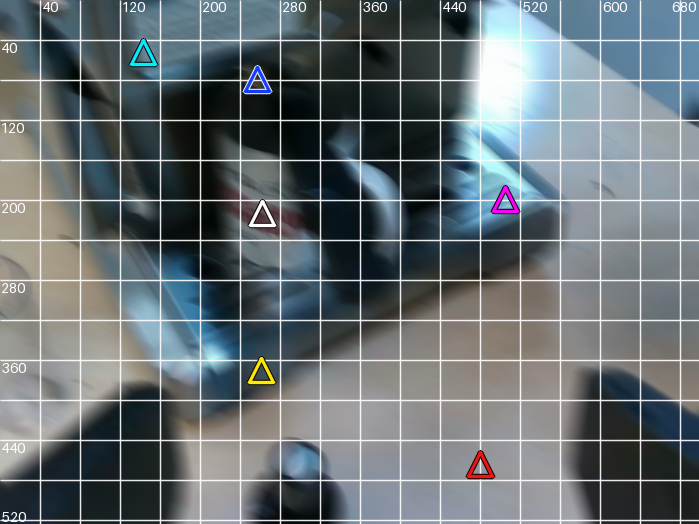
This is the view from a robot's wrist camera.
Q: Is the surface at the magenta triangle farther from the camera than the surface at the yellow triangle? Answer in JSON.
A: {"answer": true}
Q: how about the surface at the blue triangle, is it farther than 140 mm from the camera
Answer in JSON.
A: {"answer": true}
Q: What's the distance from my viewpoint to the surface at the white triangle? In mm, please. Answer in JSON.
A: {"answer_mm": 387}
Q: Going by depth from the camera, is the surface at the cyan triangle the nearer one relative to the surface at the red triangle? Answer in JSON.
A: {"answer": true}
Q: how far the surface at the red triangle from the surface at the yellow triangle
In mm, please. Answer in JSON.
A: {"answer_mm": 147}
